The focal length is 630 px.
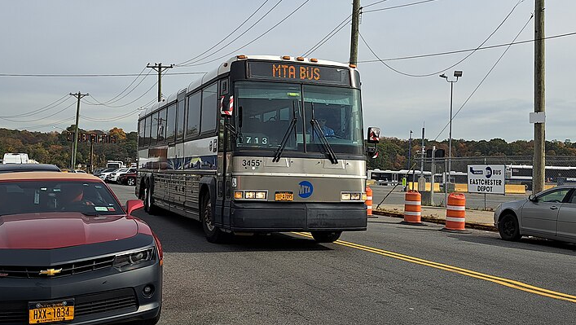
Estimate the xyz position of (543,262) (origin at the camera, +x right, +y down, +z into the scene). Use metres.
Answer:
(4.51, 1.77, 11.11)

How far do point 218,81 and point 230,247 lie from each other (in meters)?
3.22

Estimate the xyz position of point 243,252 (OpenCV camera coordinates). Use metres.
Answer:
(-0.81, 1.62, 11.40)

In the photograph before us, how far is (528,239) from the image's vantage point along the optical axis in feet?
51.9

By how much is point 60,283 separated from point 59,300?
13cm

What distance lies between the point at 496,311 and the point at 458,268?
10.1 feet

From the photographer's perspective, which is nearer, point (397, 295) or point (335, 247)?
point (397, 295)

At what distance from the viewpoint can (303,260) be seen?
10556 mm

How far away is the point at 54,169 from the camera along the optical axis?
1032 centimetres

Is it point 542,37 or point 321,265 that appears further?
point 542,37

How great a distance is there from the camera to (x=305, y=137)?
1151 centimetres

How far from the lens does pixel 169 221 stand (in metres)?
17.7

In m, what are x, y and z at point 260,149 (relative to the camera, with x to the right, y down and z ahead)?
(-0.49, -0.23, 11.27)

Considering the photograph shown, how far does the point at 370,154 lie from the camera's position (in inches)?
483

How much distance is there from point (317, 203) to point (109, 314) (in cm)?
658

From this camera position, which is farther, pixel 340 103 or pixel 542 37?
pixel 542 37

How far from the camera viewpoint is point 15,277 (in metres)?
4.94

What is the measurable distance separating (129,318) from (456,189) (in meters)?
49.9

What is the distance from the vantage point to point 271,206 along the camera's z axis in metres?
11.2

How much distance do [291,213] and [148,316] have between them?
595cm

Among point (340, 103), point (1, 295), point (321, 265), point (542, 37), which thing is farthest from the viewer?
point (542, 37)

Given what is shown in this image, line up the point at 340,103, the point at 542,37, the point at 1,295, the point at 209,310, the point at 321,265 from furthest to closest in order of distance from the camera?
the point at 542,37, the point at 340,103, the point at 321,265, the point at 209,310, the point at 1,295

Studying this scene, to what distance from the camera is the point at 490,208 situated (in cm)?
2857
